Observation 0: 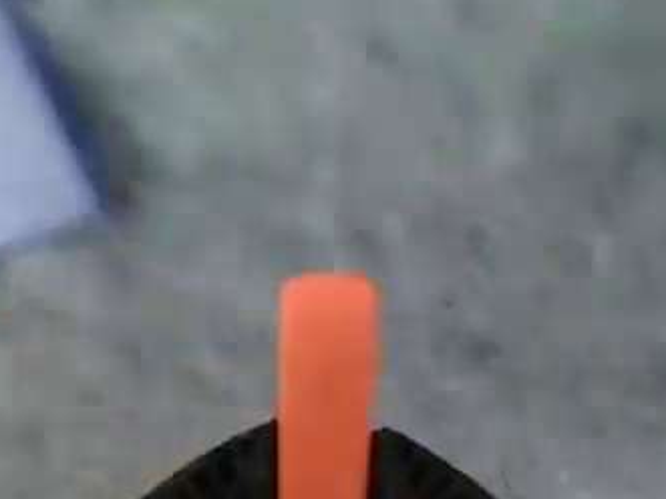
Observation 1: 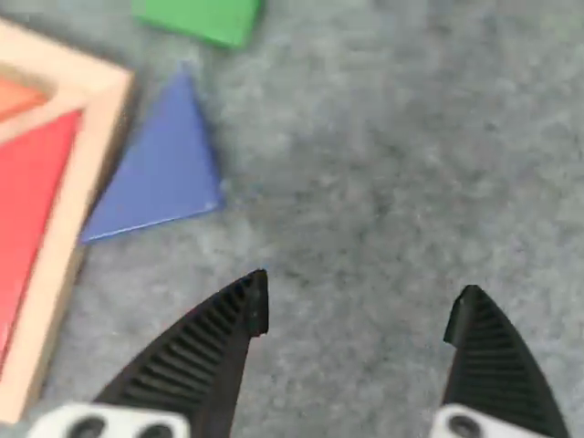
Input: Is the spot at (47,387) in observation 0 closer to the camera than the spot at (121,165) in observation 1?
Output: No
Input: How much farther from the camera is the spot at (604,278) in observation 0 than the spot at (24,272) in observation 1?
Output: 4.4 cm
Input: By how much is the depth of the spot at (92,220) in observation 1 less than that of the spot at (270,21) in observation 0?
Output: 2.8 cm
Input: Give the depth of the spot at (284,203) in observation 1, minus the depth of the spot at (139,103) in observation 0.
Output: -2.5 cm
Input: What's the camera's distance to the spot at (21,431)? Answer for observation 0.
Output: 20.9 cm
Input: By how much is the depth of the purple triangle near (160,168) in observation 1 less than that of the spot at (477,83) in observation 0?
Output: 3.0 cm
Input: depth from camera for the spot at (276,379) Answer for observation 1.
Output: 15.5 cm
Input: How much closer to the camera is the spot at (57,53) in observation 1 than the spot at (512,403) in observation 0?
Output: 6.2 cm
